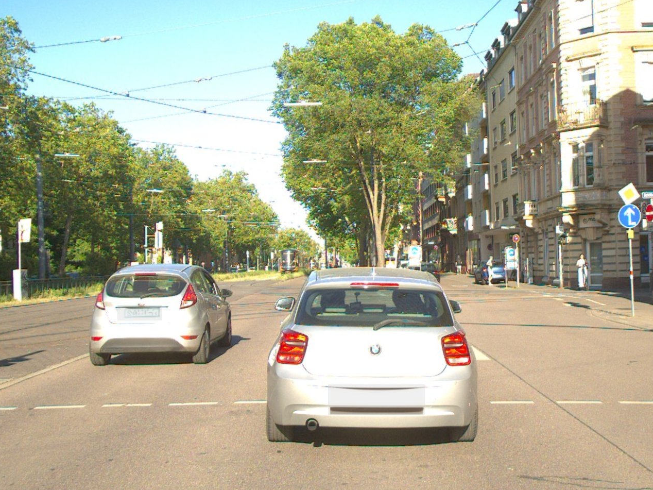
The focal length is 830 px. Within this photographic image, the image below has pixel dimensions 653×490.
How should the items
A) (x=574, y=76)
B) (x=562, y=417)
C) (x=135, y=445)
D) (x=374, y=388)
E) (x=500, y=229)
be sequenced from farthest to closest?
(x=500, y=229)
(x=574, y=76)
(x=562, y=417)
(x=135, y=445)
(x=374, y=388)

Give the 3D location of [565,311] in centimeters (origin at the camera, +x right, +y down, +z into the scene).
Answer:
(694, 185, 2374)

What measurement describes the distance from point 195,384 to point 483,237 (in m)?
64.5

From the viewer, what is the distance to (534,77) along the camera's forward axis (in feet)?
164

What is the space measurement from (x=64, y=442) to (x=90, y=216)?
75.8 metres

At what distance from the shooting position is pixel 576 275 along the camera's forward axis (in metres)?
42.1

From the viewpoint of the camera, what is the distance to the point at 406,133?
181ft

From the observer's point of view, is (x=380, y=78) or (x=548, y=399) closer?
(x=548, y=399)

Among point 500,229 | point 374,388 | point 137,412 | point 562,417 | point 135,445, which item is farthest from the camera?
point 500,229

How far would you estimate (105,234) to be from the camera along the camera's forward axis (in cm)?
8083

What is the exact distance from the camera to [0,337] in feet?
58.6

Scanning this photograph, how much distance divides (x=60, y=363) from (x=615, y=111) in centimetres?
3417

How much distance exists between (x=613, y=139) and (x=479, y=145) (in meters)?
29.1

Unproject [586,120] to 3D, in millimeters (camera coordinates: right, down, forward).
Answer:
(12862, -5880, 40462)

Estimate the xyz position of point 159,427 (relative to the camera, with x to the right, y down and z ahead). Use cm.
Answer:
(-151, 157, 764)

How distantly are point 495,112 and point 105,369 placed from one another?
2177 inches

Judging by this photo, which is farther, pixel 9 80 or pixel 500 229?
pixel 500 229

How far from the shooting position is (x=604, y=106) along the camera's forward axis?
40.6 meters

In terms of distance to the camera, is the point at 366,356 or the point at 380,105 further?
the point at 380,105

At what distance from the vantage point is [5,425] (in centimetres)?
808

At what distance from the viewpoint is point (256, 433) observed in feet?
23.9

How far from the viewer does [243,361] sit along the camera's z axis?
12498mm

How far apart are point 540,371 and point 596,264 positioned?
32543 millimetres
